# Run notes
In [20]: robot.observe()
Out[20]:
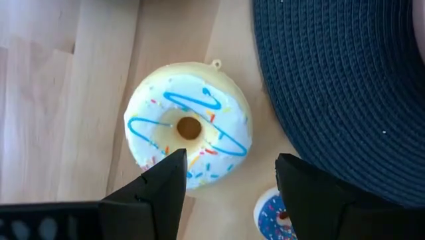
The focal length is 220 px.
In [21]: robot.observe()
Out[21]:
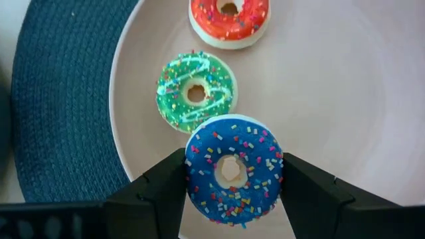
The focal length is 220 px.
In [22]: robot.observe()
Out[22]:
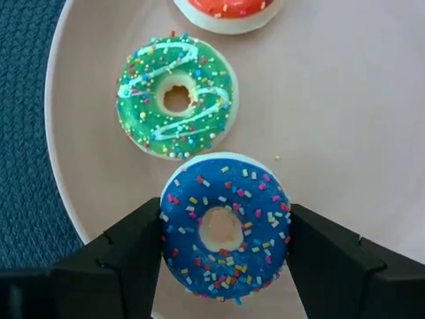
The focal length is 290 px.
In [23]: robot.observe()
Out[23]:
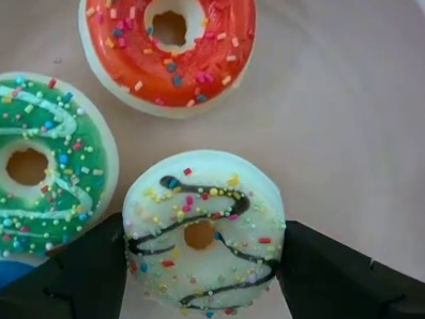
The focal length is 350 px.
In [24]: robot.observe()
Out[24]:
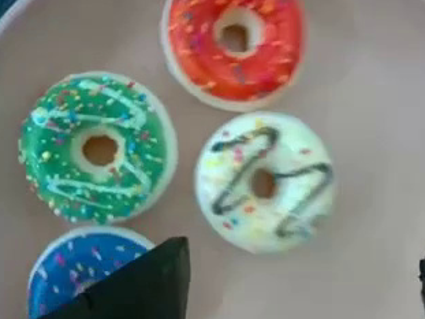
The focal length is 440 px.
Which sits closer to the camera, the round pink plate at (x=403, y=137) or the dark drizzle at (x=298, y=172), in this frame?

dark drizzle

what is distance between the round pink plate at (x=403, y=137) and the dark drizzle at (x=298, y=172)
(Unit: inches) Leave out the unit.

2.1

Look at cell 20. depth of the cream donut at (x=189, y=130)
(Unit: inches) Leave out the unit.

5.9

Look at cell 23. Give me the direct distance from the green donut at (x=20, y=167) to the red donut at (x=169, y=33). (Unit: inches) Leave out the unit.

2.2

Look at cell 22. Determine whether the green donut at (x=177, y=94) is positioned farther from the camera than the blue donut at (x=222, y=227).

Yes.

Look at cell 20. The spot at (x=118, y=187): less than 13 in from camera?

Yes.

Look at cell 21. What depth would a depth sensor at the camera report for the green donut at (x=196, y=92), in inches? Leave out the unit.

5.1

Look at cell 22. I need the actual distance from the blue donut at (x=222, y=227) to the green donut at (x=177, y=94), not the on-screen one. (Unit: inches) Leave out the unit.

2.2

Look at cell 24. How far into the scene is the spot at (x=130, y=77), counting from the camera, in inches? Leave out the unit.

6.3

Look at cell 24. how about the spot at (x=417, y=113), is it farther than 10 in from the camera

No.

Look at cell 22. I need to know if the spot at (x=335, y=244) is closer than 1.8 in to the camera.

No.

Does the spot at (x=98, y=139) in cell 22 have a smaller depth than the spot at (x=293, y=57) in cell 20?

Yes.

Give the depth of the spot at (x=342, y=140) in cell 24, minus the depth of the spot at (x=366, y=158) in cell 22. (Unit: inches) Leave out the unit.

1.5

